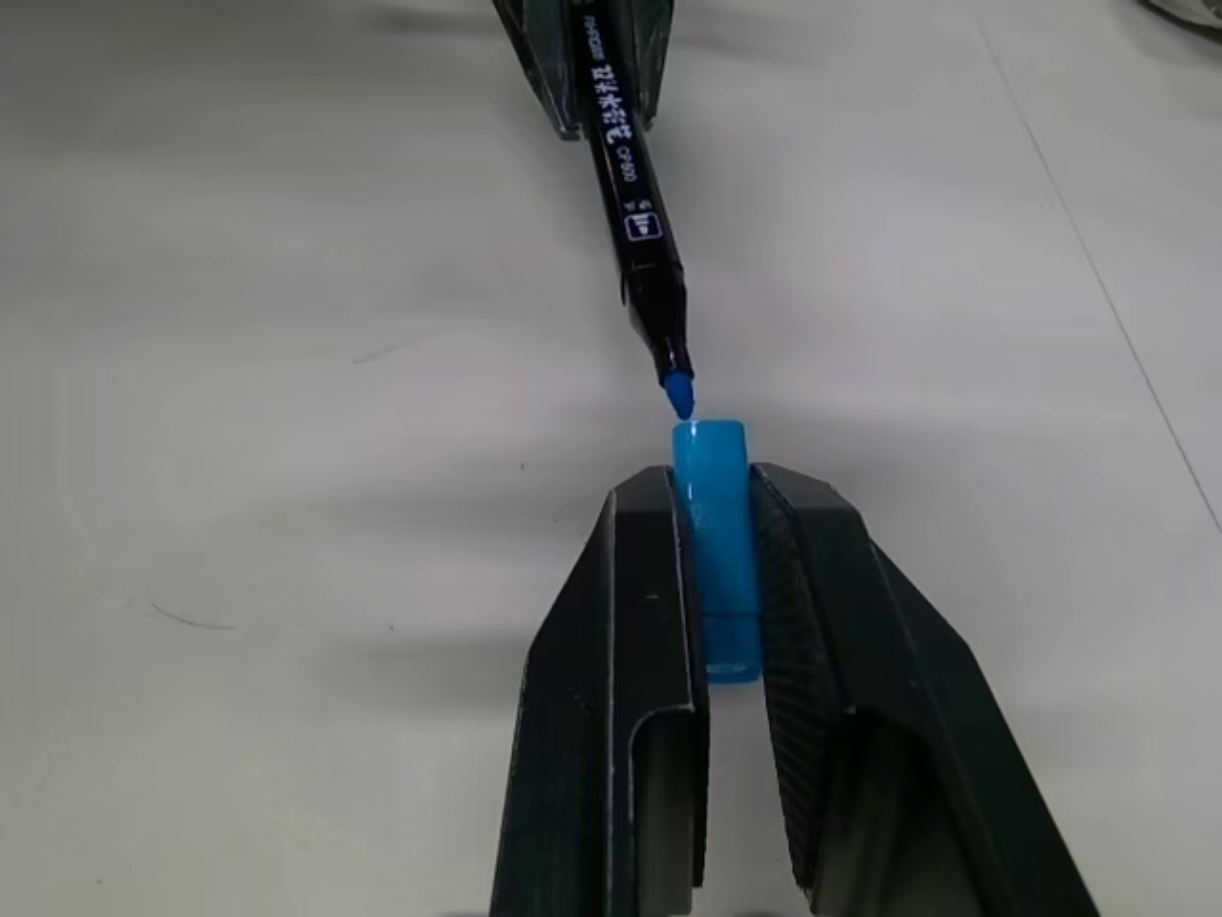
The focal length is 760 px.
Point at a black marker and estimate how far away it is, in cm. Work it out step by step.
Position in the image: (652, 287)
Opposite edges: (608, 217), (660, 205)
Apparent size = √((660 - 608)² + (217 - 205)²) = 53 px
True size ≈ 1.0 cm
Distance from the camera = focal length × true size / apparent size = 760 × 1.0 / 53 = 14.3 cm
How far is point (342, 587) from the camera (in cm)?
15.3
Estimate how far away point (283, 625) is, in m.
0.147
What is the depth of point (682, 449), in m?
0.099
